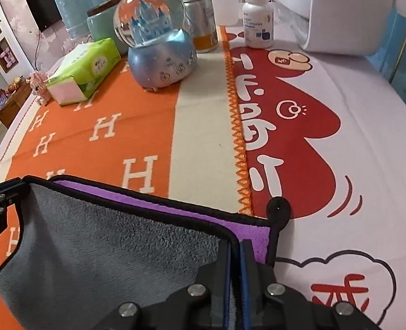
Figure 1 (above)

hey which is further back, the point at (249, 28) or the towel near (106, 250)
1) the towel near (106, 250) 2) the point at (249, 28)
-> 2
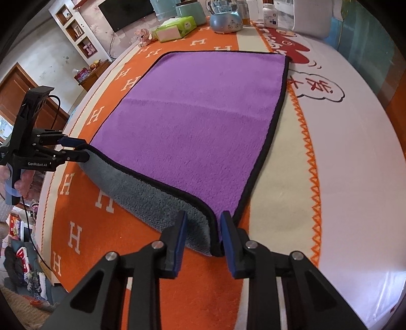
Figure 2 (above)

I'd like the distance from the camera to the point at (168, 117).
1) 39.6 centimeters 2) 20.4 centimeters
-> 2
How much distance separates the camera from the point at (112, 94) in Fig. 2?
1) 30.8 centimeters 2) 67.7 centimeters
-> 1
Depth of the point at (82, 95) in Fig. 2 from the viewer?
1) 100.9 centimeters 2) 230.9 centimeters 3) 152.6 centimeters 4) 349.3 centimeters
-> 2
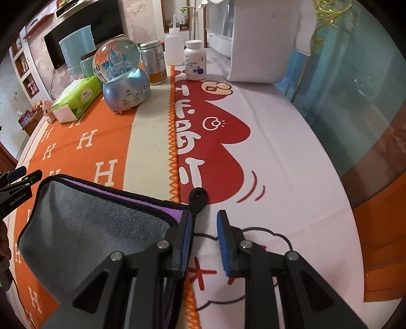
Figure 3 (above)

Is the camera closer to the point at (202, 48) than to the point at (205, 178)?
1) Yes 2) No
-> 2
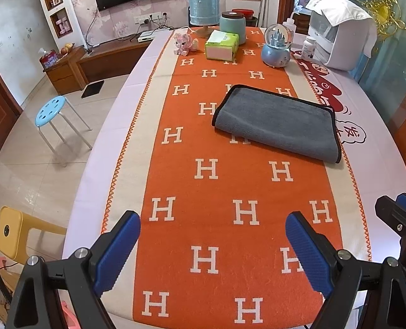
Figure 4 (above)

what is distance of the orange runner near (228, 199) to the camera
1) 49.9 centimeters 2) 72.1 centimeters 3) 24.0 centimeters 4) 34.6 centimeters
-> 4
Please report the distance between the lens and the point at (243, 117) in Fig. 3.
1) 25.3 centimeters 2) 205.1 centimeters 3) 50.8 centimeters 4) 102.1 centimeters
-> 1
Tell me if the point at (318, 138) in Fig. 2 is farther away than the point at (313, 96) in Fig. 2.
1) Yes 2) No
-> 2
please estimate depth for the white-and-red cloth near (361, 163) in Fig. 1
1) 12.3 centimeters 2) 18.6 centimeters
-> 2
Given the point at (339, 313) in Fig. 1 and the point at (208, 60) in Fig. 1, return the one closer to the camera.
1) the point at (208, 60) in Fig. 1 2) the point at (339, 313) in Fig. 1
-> 2
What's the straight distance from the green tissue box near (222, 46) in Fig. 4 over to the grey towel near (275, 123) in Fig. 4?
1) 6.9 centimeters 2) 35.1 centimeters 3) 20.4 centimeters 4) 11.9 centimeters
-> 2
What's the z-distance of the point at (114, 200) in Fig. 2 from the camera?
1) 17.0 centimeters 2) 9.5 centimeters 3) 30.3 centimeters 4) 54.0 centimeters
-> 1
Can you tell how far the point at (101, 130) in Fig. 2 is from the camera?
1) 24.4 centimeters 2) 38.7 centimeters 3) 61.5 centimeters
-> 1
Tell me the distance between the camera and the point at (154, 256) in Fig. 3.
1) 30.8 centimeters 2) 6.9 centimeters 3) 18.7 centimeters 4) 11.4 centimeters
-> 2
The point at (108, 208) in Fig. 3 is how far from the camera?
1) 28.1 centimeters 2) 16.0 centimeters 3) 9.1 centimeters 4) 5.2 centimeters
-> 2
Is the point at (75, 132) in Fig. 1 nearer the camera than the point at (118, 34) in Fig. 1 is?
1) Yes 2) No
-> 2
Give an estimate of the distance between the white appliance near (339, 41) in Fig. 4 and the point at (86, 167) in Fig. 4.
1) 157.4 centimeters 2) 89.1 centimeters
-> 2
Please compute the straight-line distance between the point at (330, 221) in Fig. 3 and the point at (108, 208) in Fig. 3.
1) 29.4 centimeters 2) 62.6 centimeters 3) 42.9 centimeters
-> 1
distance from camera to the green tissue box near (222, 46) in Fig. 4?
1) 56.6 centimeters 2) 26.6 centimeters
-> 1
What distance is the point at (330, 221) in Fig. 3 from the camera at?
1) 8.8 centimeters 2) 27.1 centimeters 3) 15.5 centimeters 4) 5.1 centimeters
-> 3
